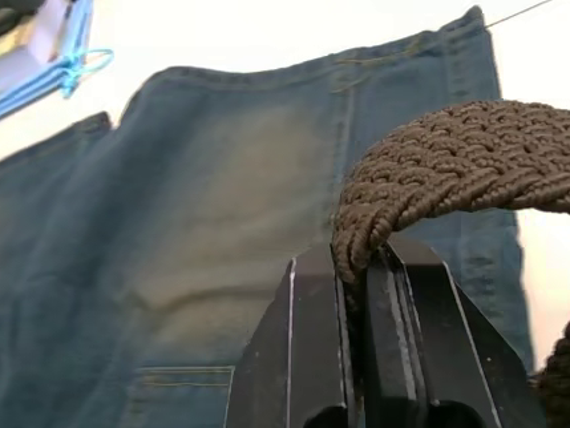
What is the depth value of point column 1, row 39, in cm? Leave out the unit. 56.8
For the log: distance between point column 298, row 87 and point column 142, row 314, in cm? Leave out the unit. 17.6
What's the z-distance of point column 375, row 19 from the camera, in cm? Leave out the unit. 36.8
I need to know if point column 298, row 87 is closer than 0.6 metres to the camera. yep
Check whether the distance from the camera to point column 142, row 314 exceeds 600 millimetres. nope
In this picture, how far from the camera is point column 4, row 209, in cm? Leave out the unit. 40.3
